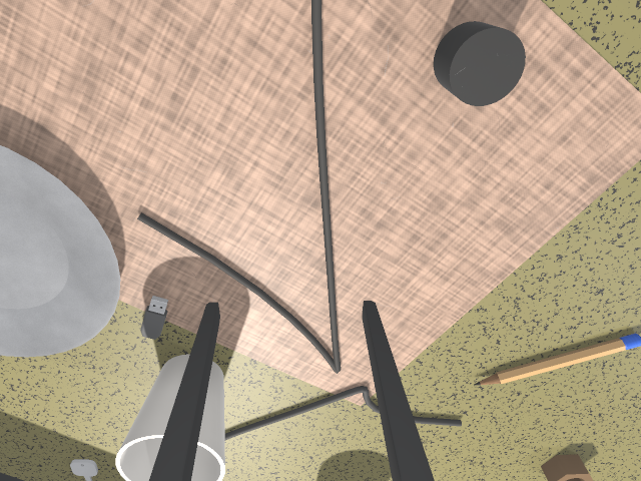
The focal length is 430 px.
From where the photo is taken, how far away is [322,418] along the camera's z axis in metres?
0.412

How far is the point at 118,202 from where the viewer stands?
0.280 meters

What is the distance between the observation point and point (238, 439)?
1.391 feet

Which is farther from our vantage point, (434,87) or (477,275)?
(477,275)

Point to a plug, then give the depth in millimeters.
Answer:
(154,318), 324 millimeters

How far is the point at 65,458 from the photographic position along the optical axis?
0.428m

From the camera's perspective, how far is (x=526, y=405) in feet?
1.364

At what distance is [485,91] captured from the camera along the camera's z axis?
228mm

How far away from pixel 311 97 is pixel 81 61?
0.427ft

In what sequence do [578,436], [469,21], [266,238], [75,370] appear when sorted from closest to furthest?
[469,21] < [266,238] < [75,370] < [578,436]

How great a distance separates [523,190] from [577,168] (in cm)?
3.4

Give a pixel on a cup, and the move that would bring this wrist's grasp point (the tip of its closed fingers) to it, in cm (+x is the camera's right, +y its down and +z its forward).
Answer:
(156, 421), offset (-10.4, 10.2, 15.0)

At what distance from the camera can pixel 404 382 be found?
1.281ft

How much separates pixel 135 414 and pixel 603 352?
0.410 meters

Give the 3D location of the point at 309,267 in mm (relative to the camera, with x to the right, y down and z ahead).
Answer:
(-8, 19, 317)

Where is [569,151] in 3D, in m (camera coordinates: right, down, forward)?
(0.154, -0.055, 0.281)

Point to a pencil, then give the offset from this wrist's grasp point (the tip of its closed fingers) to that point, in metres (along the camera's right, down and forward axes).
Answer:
[564, 360], offset (0.211, 0.076, 0.229)

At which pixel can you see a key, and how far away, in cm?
[84, 468], 43.3 cm

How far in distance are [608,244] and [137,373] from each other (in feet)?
1.254

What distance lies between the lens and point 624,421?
43.6 cm

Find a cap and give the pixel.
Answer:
(479, 62)
